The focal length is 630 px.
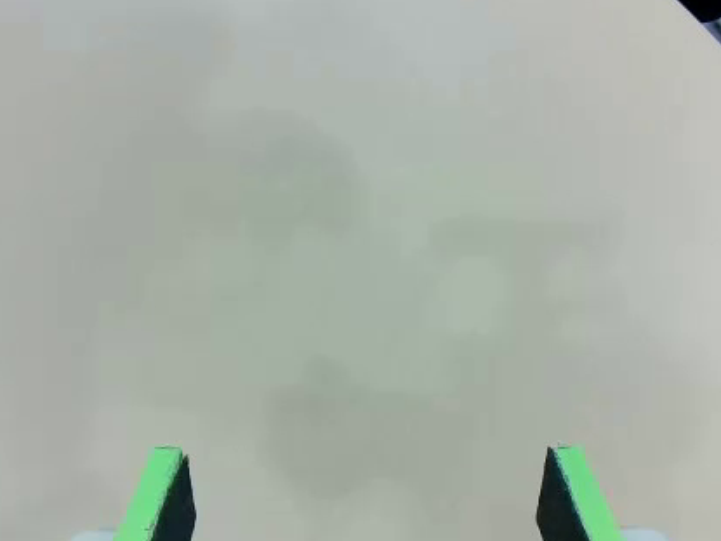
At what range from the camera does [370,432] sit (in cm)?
26.2

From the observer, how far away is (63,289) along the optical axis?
0.245 metres

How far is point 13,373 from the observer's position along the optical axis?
0.236m

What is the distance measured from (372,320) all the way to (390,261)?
0.027 m

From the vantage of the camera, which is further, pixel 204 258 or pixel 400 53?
pixel 400 53

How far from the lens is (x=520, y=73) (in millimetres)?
302

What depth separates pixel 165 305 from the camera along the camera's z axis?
0.253 m

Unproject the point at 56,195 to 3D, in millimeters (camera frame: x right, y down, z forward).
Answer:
(-131, -33, 250)

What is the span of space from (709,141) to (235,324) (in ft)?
0.920

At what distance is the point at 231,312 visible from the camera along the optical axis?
0.846 feet

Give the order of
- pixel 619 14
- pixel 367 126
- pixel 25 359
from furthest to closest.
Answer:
pixel 619 14, pixel 367 126, pixel 25 359

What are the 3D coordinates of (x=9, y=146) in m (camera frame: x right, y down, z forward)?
(-0.157, -0.056, 0.249)

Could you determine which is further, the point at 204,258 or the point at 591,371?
the point at 591,371

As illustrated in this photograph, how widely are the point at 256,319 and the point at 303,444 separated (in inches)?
2.20

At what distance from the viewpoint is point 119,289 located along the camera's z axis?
0.820ft

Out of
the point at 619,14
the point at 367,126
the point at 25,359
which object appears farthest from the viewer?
the point at 619,14

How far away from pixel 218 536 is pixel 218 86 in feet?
0.643

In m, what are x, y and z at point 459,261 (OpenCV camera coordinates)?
(0.044, -0.004, 0.280)

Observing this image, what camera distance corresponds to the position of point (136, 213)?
256mm

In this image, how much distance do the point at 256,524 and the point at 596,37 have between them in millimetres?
301

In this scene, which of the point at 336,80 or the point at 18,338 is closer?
the point at 18,338

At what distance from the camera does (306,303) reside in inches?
10.41

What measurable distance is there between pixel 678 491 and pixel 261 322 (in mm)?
229
